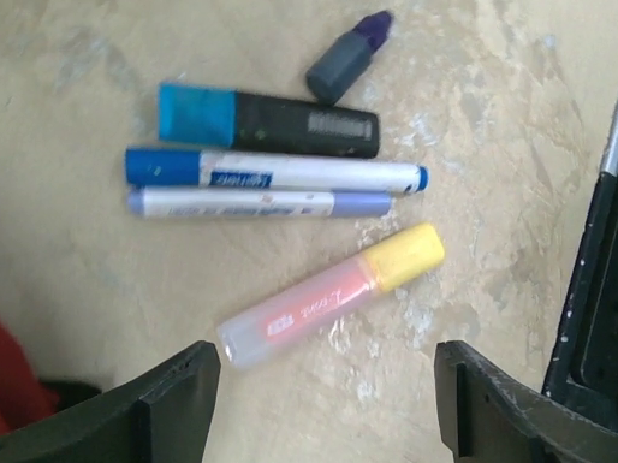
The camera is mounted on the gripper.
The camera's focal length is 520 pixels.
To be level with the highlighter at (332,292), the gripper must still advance 7.5 cm.
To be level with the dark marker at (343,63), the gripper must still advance 16.1 cm.
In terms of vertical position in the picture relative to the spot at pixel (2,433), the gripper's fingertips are further up.
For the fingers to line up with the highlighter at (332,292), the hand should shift 0.5 cm to the left.
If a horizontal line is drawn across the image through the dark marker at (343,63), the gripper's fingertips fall below it.
